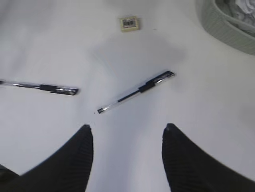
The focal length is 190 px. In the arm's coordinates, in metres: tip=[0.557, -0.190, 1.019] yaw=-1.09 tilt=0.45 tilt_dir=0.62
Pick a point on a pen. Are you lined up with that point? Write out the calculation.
Pen: at (136, 92)
Spot straight below the gripper: (132, 105)
Error right in the image: about 0.007 m
Error up in the image: about 0.024 m
Image right, in the arm's axes = (cos(yaw), sin(yaw)) = (cos(-1.09), sin(-1.09)) = (0.462, -0.887)
Image up, in the arm's axes = (-sin(yaw), cos(yaw)) = (0.887, 0.462)
Move = error right * image right + error up * image up = 0.007 * (0.462, -0.887) + 0.024 * (0.887, 0.462) = (0.025, 0.005) m
New position = tip + move = (0.557, -0.190) + (0.025, 0.005) = (0.582, -0.185) m
Length of the move = sqrt(0.025^2 + 0.005^2) = 0.025 m
Lined up (within 0.02 m)? 0.025 >= 0.02, so no
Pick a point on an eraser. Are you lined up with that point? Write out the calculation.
Eraser: at (130, 23)
Spot straight below the gripper: (132, 105)
Error right in the image: about -0.003 m
Error up in the image: about 0.149 m
Image right, in the arm's axes = (cos(yaw), sin(yaw)) = (cos(-1.09), sin(-1.09)) = (0.462, -0.887)
Image up, in the arm's axes = (-sin(yaw), cos(yaw)) = (0.887, 0.462)
Move = error right * image right + error up * image up = -0.003 * (0.462, -0.887) + 0.149 * (0.887, 0.462) = (0.131, 0.071) m
New position = tip + move = (0.557, -0.190) + (0.131, 0.071) = (0.688, -0.119) m
Length of the move = sqrt(0.131^2 + 0.071^2) = 0.149 m
Lined up (within 0.02 m)? 0.149 >= 0.02, so no
